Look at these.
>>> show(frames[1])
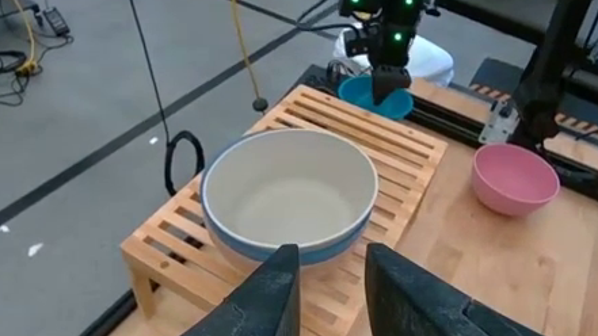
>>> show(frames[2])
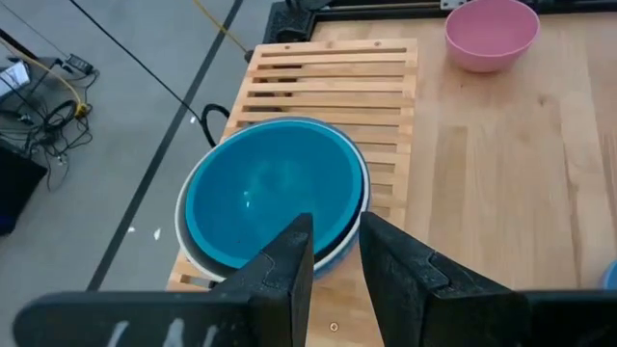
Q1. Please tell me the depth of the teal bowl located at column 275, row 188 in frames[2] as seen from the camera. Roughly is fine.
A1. About 12 in.

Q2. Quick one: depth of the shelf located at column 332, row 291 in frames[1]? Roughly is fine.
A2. The shelf located at column 332, row 291 in frames[1] sits about 18 in away.

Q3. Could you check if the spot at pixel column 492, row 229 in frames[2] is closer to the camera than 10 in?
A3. No.

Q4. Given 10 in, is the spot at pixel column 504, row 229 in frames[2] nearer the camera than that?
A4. No.

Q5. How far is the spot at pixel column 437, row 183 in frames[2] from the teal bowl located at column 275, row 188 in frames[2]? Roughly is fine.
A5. Close to 12 in.

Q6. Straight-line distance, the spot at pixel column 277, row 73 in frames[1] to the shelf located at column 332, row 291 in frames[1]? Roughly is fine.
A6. About 88 in apart.

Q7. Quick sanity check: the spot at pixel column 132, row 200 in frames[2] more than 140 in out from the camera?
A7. No.

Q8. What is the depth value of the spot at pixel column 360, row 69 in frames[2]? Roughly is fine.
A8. About 17 in from the camera.

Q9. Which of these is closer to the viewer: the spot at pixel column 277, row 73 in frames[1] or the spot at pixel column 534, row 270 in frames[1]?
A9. Closer: the spot at pixel column 534, row 270 in frames[1]

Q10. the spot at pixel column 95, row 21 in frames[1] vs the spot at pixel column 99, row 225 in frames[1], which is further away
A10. My answer is the spot at pixel column 95, row 21 in frames[1].

